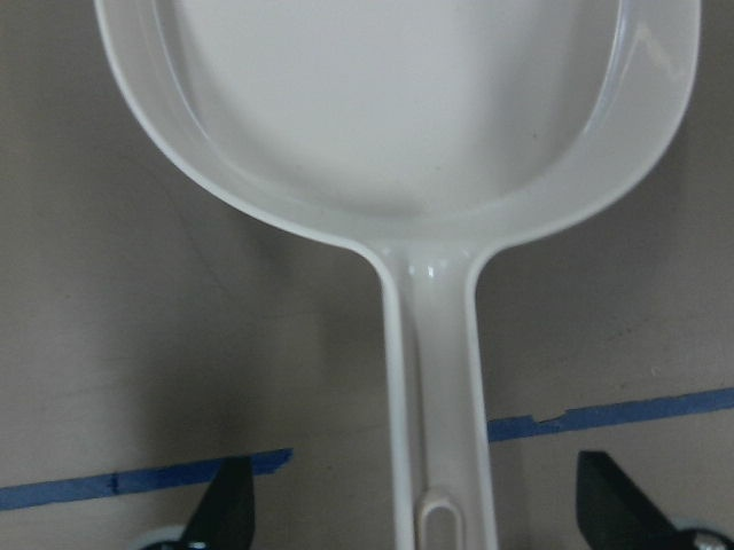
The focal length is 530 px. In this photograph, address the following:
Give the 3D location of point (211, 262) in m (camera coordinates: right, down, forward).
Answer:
(-0.068, -0.006, 0.229)

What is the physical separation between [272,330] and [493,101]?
0.459 feet

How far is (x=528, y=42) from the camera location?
0.767 ft

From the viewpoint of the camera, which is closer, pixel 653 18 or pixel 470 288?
pixel 470 288

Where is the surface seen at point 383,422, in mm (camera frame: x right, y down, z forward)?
(6, 65, 238)

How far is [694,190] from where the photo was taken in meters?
0.244

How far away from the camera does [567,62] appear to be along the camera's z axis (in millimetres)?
234

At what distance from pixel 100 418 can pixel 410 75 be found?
20.0 centimetres

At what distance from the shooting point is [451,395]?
168mm

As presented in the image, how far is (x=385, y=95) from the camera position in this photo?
0.230 m

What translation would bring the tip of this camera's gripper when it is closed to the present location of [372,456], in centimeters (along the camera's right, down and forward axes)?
(-1.1, 2.3, 7.8)

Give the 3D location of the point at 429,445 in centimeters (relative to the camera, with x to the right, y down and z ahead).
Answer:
(1.8, 5.2, 16.4)

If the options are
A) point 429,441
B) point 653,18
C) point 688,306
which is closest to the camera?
point 429,441

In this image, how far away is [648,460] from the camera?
0.813ft

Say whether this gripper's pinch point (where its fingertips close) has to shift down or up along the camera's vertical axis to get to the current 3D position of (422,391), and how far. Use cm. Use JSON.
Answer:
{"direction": "up", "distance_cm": 2.2}

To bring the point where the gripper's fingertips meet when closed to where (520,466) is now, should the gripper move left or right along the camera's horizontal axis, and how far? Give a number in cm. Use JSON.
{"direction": "right", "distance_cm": 5.6}

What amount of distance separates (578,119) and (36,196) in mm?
236

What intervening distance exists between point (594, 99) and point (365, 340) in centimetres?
14.7

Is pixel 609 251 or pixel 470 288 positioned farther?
pixel 609 251

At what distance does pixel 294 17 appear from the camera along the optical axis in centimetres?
22.6

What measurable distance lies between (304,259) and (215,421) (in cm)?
8.1

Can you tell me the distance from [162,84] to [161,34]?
0.073 ft

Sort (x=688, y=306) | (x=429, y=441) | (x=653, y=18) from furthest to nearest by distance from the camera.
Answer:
(x=688, y=306)
(x=653, y=18)
(x=429, y=441)

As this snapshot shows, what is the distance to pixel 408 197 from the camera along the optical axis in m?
0.232

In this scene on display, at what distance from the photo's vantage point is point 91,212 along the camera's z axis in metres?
0.225

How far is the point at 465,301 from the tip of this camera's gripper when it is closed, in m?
0.054

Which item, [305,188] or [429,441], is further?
[305,188]
